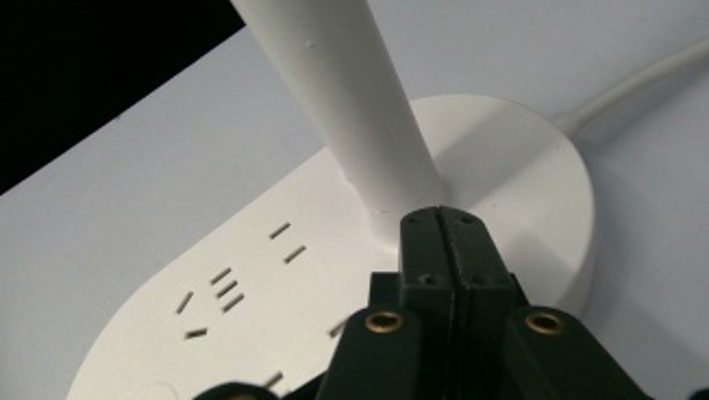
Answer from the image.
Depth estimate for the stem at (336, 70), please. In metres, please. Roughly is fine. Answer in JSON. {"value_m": 0.09}
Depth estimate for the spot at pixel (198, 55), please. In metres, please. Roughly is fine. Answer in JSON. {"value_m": 0.38}
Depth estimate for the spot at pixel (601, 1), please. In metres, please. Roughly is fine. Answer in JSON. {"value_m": 0.21}
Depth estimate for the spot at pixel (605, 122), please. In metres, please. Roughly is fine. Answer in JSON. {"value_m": 0.17}
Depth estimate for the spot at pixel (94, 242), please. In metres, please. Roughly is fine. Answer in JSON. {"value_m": 0.25}
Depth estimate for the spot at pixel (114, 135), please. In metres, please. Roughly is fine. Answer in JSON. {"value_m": 0.31}
